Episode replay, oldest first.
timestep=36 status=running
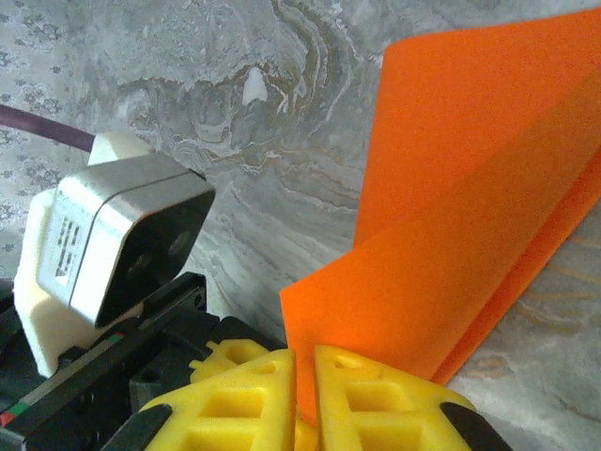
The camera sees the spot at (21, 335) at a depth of fourteen centimetres.
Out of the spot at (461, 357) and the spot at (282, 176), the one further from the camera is the spot at (282, 176).
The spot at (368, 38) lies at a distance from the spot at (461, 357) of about eleven centimetres.
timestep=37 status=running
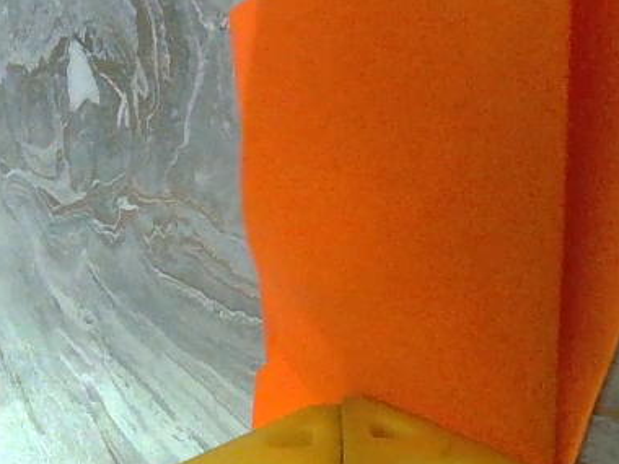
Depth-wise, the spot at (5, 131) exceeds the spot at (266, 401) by eleven centimetres.
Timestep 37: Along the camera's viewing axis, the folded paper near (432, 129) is seven centimetres out.
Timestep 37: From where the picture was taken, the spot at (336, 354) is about ten centimetres away.
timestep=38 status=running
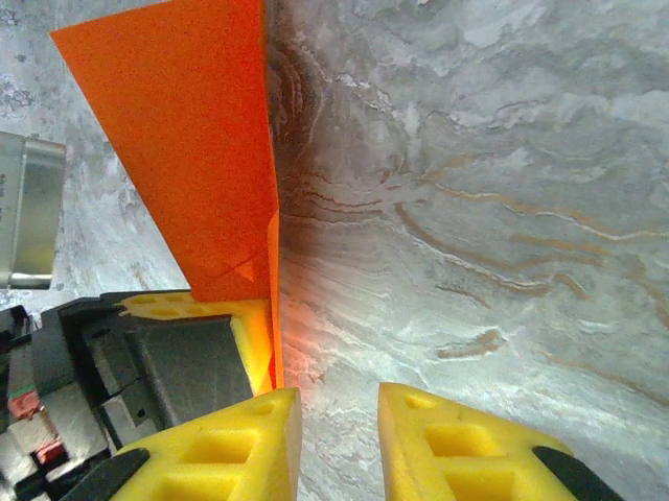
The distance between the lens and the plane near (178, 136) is fifteen centimetres.
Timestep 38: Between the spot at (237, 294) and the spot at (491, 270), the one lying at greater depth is the spot at (237, 294).
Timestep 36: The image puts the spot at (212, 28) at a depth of twenty-one centimetres.
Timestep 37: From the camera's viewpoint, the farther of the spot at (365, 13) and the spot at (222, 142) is the spot at (222, 142).
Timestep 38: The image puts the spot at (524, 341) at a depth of eleven centimetres.
